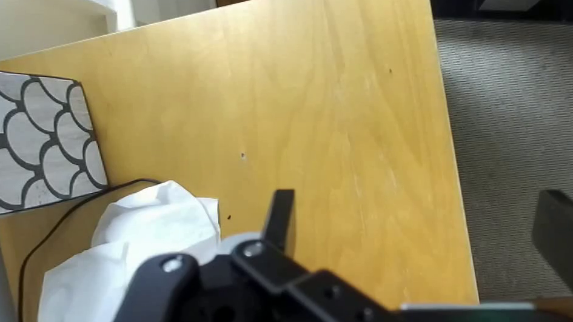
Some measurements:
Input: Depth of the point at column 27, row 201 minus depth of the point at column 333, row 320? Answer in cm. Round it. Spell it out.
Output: thirty centimetres
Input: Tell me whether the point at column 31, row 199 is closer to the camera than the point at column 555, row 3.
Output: yes
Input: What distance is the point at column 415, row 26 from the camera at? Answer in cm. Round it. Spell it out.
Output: thirty-eight centimetres
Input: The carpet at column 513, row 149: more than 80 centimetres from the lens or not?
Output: yes
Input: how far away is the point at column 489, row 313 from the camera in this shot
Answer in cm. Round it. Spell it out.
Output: nine centimetres
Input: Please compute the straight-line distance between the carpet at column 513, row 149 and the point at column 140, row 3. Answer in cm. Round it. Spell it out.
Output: eighty-nine centimetres
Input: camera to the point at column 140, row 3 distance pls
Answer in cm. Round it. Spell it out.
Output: sixty-four centimetres
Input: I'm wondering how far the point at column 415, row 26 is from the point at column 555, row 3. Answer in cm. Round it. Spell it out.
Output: eighty centimetres
